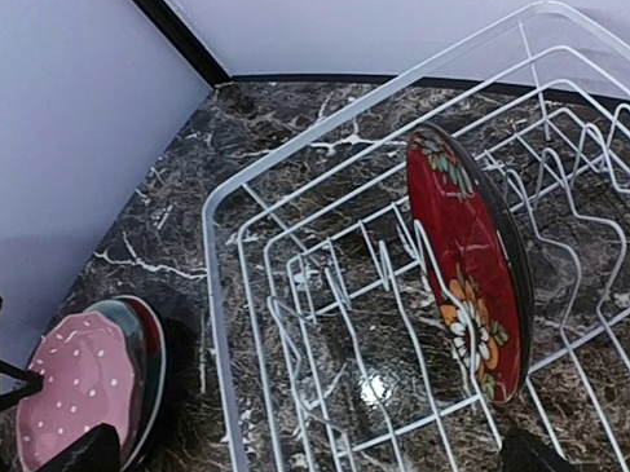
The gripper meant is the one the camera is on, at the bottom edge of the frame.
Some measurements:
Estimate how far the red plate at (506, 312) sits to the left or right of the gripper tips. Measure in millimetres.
83 millimetres right
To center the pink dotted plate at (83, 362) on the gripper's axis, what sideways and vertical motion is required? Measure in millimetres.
238 millimetres left and 210 millimetres down
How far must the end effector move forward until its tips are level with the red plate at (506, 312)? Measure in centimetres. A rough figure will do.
Approximately 8 centimetres
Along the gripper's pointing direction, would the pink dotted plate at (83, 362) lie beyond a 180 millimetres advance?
Yes
